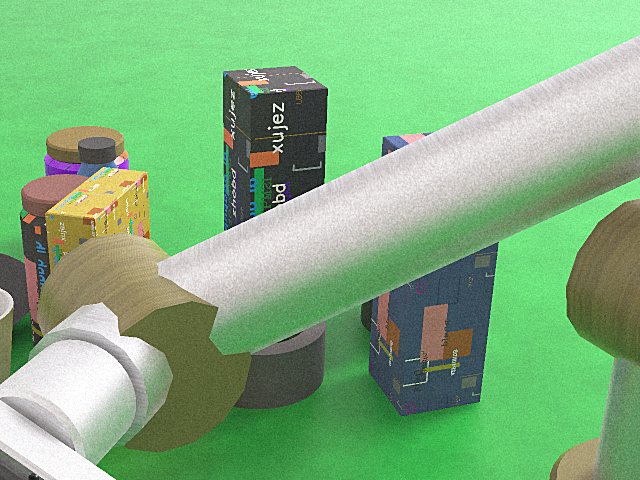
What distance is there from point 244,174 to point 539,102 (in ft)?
1.05

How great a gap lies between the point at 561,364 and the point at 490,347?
6.1 cm

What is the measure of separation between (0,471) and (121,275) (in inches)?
6.03

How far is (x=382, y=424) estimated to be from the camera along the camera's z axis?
0.74 metres

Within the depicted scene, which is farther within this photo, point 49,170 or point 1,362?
point 49,170

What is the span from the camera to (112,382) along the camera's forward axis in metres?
0.51

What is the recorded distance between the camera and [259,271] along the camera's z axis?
55.7 cm

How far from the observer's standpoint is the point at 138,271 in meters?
0.58

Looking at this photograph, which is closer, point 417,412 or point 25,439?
point 25,439

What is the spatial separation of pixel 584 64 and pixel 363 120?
0.87 m

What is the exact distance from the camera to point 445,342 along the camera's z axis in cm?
73.3

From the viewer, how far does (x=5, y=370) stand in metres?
0.73

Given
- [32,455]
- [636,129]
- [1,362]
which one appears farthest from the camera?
[1,362]

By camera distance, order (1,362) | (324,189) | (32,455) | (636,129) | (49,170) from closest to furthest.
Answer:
1. (32,455)
2. (636,129)
3. (324,189)
4. (1,362)
5. (49,170)

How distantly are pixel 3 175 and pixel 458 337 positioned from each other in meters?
0.67

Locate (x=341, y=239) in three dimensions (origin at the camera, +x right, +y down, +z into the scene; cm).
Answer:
(1.2, 0.0, 55.1)

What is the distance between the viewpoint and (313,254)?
553 millimetres

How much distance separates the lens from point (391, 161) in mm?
563

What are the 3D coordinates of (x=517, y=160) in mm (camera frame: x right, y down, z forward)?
(108, -44, 538)

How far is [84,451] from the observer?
0.48 meters

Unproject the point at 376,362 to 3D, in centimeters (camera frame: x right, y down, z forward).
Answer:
(4.5, 9.8, 78.5)

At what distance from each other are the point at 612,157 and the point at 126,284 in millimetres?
282

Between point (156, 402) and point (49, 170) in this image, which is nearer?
point (156, 402)
